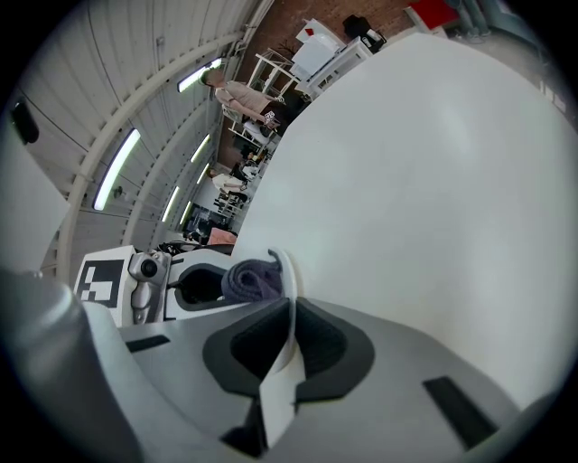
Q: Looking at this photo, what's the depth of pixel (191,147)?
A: 3575 millimeters
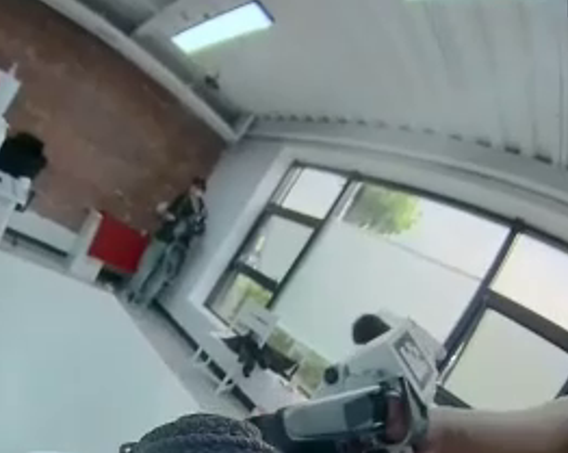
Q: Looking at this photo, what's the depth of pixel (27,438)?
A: 176 millimeters
